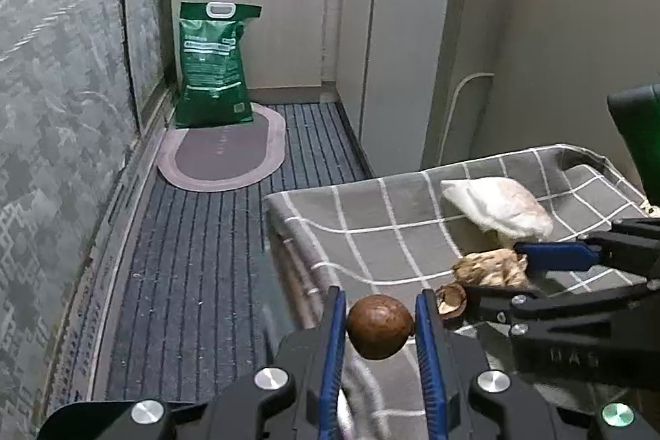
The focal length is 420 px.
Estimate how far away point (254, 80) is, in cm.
141.7
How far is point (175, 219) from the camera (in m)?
0.913
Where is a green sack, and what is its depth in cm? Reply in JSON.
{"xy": [212, 29], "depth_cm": 120.4}
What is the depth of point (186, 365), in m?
0.613
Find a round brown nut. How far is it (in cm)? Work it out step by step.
Location: (377, 322)
Opposite edges: (355, 348), (401, 302)
Size in pixels = √((401 − 355)² + (348 − 302)²) = 65 px
Actual size ≈ 2.0 cm
Depth = focal length × actual size ÷ size in pixels = 420 × 2.0 ÷ 65 = 12.9 cm
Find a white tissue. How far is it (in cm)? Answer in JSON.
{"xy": [502, 206], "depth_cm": 25.0}
